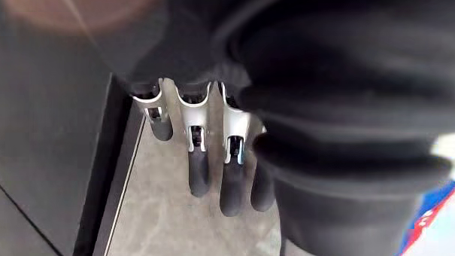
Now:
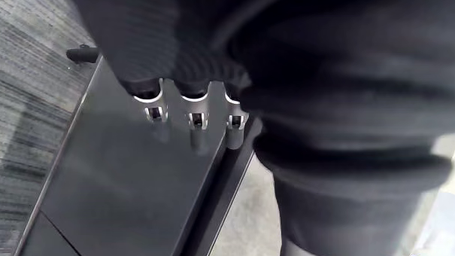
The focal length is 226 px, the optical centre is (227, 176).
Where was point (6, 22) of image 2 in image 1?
out of view
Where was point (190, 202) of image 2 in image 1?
[98, 109]
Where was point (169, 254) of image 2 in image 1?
[84, 183]
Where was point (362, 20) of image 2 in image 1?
on the gripper
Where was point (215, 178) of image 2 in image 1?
hidden
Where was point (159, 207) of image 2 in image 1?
[64, 121]
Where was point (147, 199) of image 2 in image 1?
[50, 112]
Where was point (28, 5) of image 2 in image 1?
out of view
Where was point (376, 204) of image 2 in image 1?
on the gripper
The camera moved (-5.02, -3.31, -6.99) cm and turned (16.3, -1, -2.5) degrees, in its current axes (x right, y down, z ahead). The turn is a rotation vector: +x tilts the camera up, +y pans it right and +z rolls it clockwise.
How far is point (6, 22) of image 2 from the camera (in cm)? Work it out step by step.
Match in image 1: out of view, so can't triangulate
Depth: about 46.6 cm
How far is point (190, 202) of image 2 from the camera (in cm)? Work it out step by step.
Match in image 1: (98, 109)
Lens distortion: small
Without the rotation = (98, 109) rotated by (-16.3, 1, 2.5) degrees = (110, 170)
Parallax in x = 110 - 190 = -80 px
Pixels from centre = 110 - 227 = -117 px
Depth = (focal length * move right - pixels from centre * move ahead) / parallax = (226 * (-5.02) - (-117) * (-6.99)) / (-80) = (-1134.52 - 817.83) / (-80) = -1952.35 / (-80) = 24.4 cm
